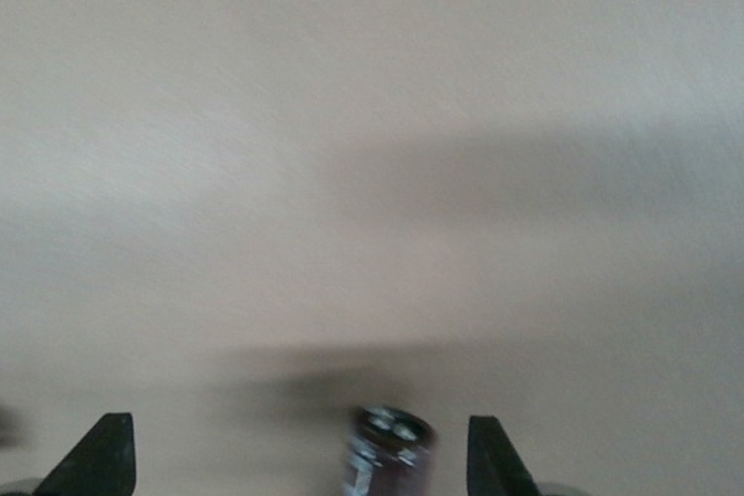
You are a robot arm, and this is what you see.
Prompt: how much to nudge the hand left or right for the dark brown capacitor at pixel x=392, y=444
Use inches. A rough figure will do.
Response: right 1

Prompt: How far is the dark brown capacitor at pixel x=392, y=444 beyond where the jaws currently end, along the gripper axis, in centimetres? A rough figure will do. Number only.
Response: 2

